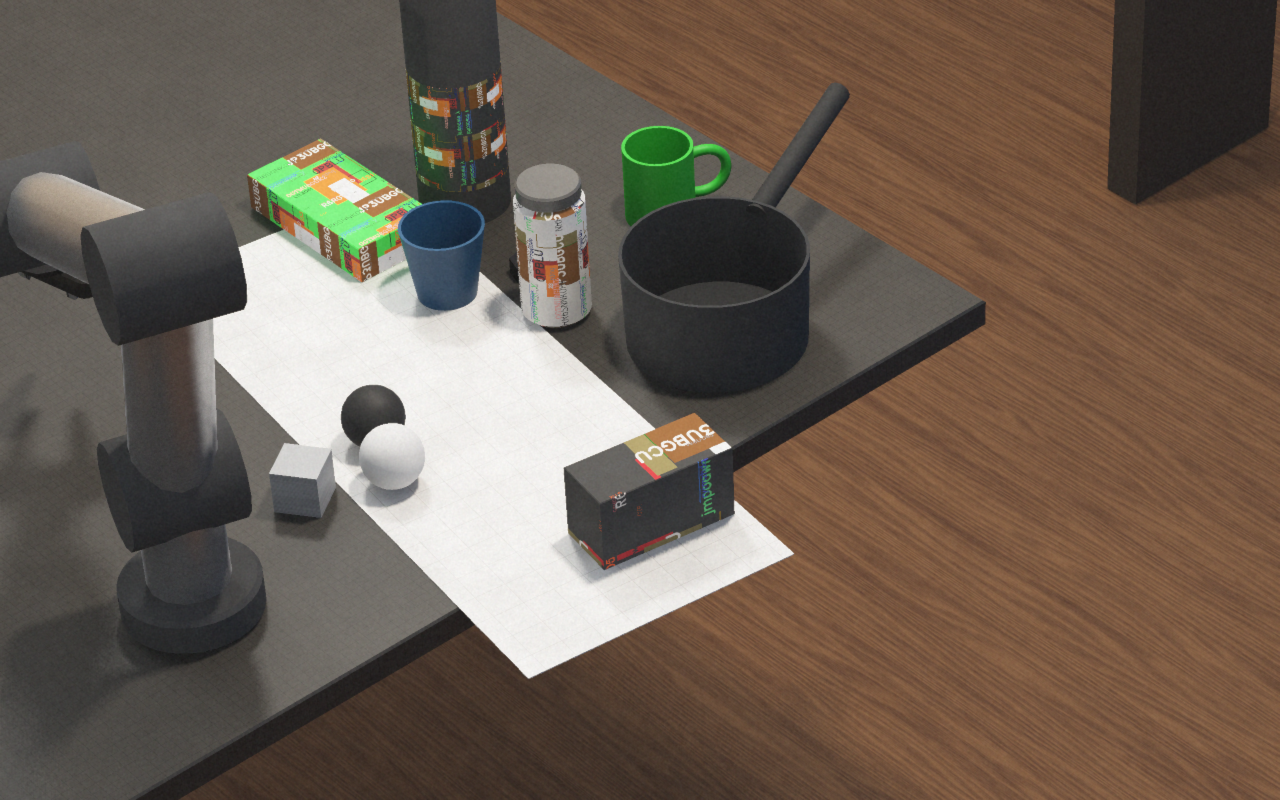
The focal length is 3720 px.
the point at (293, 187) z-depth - 11.5 feet
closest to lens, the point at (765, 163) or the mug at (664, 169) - the mug at (664, 169)
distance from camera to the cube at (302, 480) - 10.3 feet
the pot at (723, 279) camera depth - 11.2 feet
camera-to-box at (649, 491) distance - 10.1 feet
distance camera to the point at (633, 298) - 10.7 feet
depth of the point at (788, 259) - 11.0 feet
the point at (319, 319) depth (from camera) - 11.1 feet
